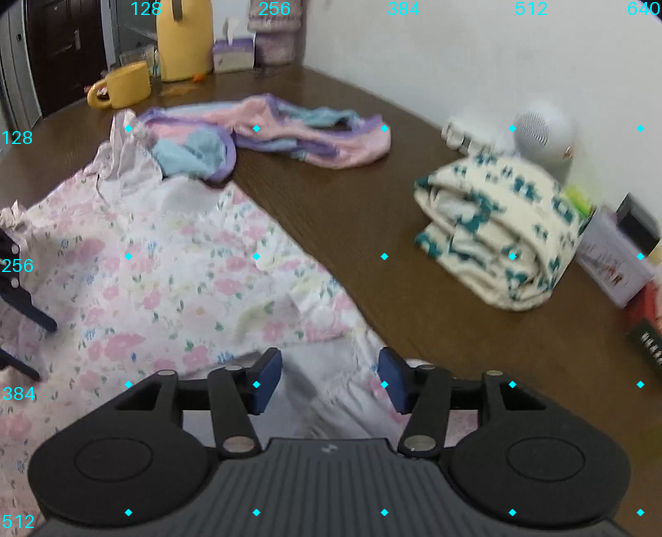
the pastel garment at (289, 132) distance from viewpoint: 330 mm.
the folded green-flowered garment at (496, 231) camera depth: 211 mm.
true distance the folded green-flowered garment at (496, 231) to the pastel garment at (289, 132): 251 mm.
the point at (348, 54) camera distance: 533 mm.
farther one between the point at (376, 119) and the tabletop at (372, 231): The point at (376, 119).
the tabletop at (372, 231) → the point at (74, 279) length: 261 mm.
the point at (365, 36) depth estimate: 472 mm.
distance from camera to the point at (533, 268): 196 mm.
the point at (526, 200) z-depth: 216 mm.
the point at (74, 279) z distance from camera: 191 mm.
